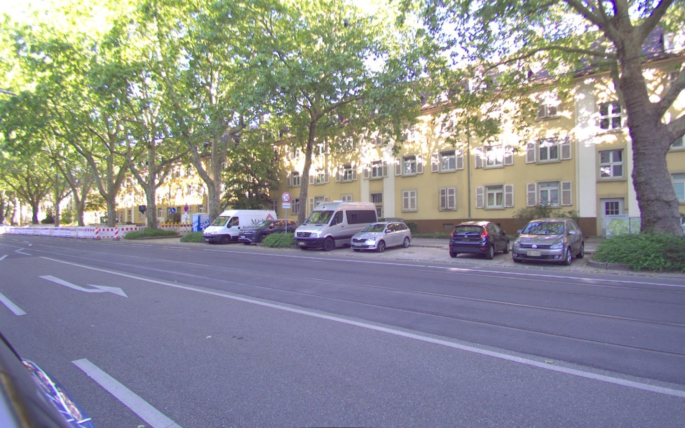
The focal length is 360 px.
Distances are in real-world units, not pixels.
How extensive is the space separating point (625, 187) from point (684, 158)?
294 centimetres

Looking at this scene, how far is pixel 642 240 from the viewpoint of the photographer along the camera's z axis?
11.4 meters

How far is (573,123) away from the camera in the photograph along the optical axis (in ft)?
75.5

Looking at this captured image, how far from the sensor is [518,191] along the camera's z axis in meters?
25.0

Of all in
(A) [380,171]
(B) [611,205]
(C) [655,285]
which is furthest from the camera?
(A) [380,171]

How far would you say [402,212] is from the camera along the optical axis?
30607 mm

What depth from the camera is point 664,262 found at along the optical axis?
33.8 feet

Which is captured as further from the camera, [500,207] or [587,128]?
[500,207]

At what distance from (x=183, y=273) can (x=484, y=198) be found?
22.5 metres

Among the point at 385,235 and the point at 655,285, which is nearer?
the point at 655,285

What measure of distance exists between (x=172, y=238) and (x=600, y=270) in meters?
33.4

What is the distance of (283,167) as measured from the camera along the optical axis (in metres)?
40.1

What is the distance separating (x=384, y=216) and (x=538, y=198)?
12094mm

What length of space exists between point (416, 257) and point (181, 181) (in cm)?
4656

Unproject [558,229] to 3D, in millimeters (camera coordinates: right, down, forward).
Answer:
(8399, 598, 13486)

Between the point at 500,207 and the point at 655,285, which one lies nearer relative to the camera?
the point at 655,285

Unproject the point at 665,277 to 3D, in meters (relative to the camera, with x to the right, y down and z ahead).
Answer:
(8.74, 1.67, 9.47)

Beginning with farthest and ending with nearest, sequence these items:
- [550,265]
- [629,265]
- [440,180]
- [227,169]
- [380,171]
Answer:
[227,169] → [380,171] → [440,180] → [550,265] → [629,265]

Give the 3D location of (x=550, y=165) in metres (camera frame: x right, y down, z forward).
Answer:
(14.23, -3.07, 23.78)

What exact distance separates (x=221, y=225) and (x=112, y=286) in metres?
16.3

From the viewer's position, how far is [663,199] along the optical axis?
11.4 m

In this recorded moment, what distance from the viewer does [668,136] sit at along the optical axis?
1166cm

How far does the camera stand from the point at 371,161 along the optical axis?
107 feet
